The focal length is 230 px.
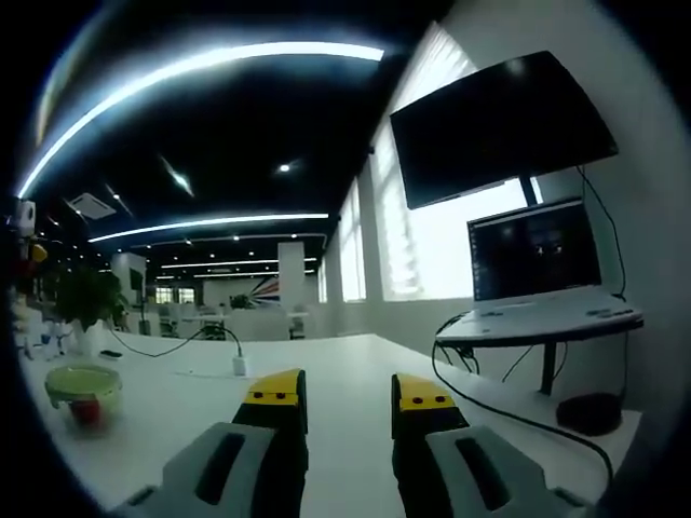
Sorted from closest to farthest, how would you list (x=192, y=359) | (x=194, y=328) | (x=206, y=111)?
(x=192, y=359)
(x=206, y=111)
(x=194, y=328)

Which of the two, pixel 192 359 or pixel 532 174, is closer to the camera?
pixel 532 174

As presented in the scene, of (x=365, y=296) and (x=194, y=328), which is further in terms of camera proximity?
(x=194, y=328)

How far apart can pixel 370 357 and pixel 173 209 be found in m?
4.528

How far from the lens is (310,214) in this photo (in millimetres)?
4299

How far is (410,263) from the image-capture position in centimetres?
171.2

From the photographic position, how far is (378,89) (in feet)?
6.055

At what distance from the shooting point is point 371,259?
2564 mm

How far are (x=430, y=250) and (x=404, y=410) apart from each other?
1.455 m

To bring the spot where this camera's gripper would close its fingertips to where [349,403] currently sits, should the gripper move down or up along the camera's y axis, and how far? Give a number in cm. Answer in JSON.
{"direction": "down", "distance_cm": 18.8}

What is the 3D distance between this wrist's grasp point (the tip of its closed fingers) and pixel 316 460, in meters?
0.185

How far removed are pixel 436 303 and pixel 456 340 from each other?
108.8cm

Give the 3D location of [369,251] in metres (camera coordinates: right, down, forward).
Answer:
(0.129, -0.169, 2.624)

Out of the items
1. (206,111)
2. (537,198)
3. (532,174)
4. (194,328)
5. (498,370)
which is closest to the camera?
(532,174)

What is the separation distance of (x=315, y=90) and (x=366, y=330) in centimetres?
283.5

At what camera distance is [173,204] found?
3.028 meters

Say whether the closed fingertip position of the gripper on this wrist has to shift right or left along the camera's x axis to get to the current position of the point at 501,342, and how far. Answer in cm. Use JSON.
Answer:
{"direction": "right", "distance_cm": 19.9}

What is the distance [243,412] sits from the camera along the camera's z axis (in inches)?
2.55

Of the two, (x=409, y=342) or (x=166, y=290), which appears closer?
(x=409, y=342)

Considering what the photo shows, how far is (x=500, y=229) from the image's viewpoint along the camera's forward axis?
51.1 centimetres

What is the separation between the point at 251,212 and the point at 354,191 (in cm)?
204.2

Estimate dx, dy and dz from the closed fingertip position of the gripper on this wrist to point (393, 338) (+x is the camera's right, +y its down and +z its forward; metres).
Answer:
(0.305, 0.595, 1.861)

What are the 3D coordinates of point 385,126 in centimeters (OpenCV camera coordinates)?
(28.7, -146.9, 206.6)

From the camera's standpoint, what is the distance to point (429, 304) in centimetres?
144.3

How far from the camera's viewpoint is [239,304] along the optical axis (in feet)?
12.437

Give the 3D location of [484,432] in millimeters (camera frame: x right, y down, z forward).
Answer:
(36, 47, 45)

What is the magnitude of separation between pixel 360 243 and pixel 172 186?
3.246 m
